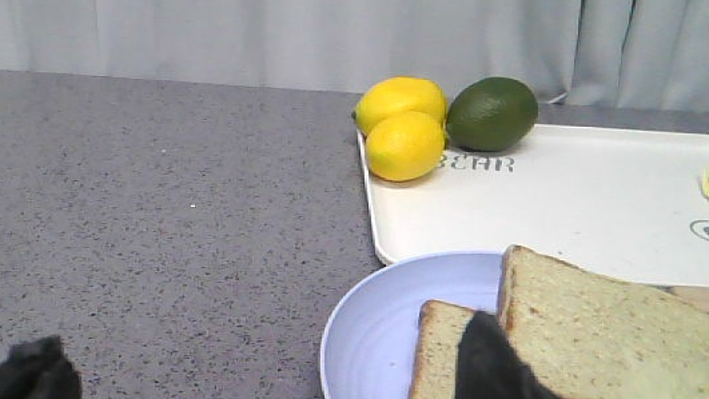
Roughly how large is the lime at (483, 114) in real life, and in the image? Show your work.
Real size ≈ 7.8 cm
Opposite edges: (447, 114), (537, 114)
Size in pixels = 537 - 447 = 90 px
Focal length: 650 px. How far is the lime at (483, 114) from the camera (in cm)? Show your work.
Depth = focal length × real size / size in pixels = 650 × 7.8 / 90 = 56.3 cm
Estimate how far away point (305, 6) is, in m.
0.698
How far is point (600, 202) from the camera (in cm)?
55.0
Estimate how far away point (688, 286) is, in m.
0.428
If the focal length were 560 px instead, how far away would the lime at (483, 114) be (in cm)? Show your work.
Depth = focal length × real size / size in pixels = 560 × 7.8 / 90 = 48.5 cm
